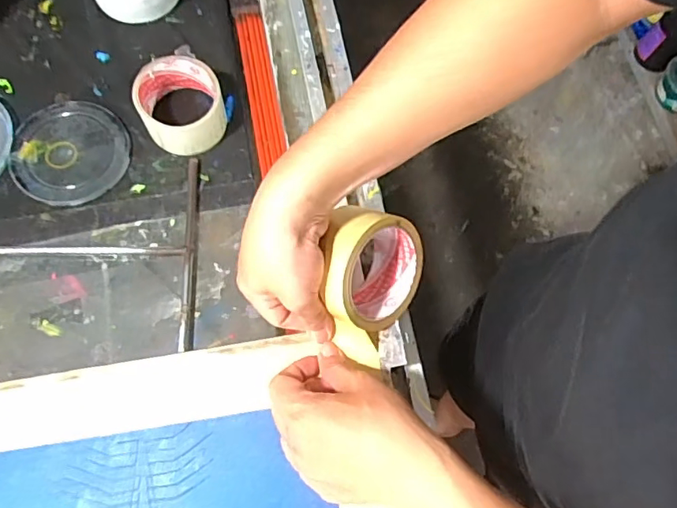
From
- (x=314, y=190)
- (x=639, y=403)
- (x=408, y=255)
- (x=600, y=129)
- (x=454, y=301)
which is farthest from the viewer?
(x=600, y=129)

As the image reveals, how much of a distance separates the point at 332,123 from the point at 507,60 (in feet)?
0.360

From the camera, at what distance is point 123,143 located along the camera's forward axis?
0.564m

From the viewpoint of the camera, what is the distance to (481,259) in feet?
4.655

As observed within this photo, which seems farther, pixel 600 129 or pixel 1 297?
pixel 600 129

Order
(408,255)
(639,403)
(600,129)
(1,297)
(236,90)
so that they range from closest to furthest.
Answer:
1. (639,403)
2. (408,255)
3. (1,297)
4. (236,90)
5. (600,129)

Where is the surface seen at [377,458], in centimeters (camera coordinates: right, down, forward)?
(2.5, 13.1, 34.6)

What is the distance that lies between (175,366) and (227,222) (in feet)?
0.524

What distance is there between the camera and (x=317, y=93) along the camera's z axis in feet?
1.876

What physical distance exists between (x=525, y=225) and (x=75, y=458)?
128.8 cm

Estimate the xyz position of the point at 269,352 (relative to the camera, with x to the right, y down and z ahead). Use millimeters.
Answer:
(-58, 83, 452)

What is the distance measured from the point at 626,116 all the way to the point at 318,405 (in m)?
1.531

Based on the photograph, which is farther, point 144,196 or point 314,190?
point 144,196

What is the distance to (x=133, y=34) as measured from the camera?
2.008 ft

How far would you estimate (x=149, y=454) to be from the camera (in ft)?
1.403

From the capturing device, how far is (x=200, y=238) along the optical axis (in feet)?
1.766

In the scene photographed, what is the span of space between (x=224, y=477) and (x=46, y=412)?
0.155 metres

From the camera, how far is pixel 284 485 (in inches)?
16.59

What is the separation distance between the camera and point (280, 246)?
14.75 inches

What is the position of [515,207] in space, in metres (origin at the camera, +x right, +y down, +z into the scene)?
(0.486, -0.129, 1.480)

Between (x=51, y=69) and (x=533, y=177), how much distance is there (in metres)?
1.251

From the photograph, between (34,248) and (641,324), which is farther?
(34,248)

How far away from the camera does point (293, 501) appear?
41.8 centimetres
